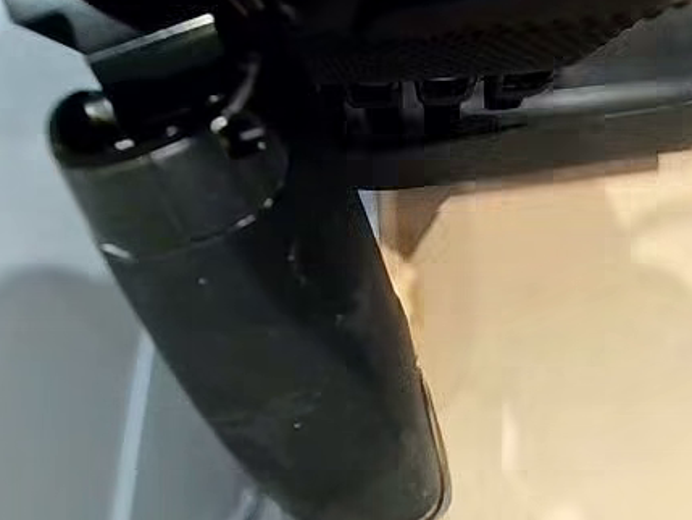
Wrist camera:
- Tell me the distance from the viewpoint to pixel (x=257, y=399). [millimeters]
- 73 mm.
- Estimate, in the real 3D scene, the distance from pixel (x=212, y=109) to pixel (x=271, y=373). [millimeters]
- 36 mm.
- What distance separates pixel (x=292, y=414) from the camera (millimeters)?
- 74 mm.
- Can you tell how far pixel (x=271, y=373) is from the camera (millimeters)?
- 71 mm.
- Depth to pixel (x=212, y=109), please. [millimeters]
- 57 mm.
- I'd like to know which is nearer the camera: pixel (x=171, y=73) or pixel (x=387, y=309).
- Pixel (x=171, y=73).
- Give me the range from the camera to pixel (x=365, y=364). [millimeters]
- 74 mm.
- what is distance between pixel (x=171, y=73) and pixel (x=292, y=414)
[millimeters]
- 49 mm.
